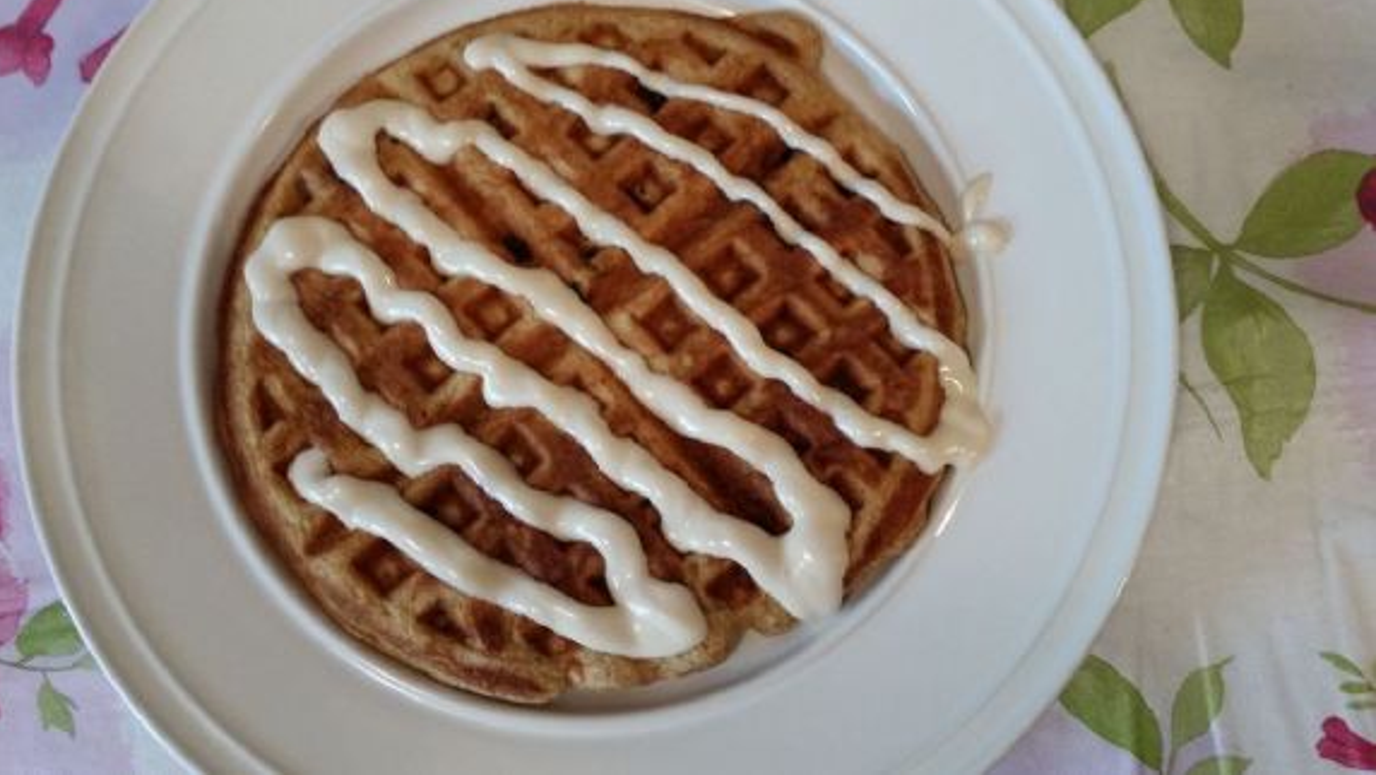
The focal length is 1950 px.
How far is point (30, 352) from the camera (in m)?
0.44
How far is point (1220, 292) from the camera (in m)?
0.44
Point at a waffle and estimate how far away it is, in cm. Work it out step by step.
Position in the image: (629, 309)
Edge pixels: (275, 554), (888, 143)
Size in pixels = √((888 − 275)² + (554 − 143)²) = 738 px
Actual size ≈ 16.8 cm
Distance = focal length × actual size / size in pixels = 1950 × 16.8 / 738 = 44.4 cm
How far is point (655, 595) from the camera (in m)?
0.42
